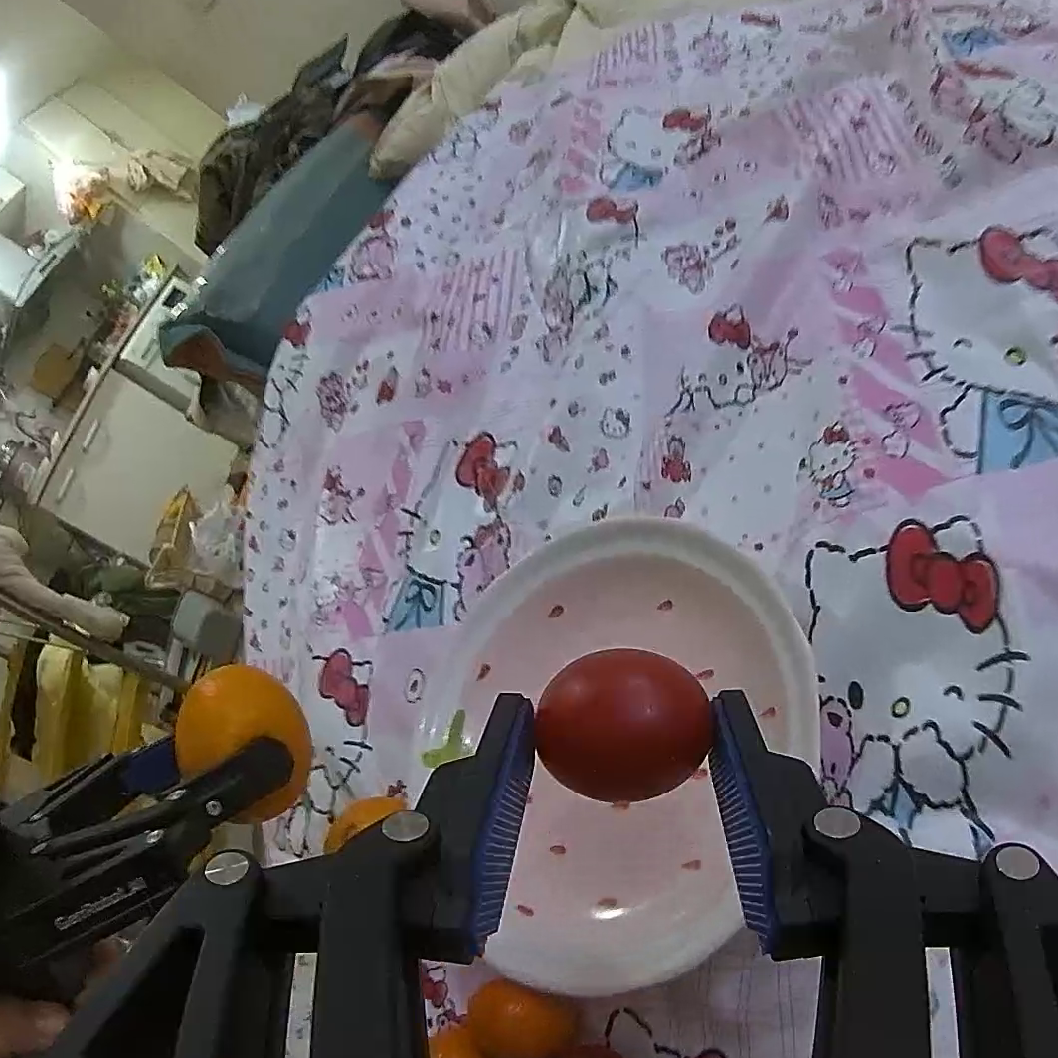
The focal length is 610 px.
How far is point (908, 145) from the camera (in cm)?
27.2
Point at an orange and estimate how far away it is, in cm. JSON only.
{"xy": [238, 733], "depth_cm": 18.2}
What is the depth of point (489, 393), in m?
0.399
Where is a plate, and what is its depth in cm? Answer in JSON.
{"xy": [645, 929], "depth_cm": 19.5}
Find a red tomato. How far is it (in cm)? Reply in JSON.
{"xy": [623, 724], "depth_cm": 11.4}
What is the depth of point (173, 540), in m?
1.659
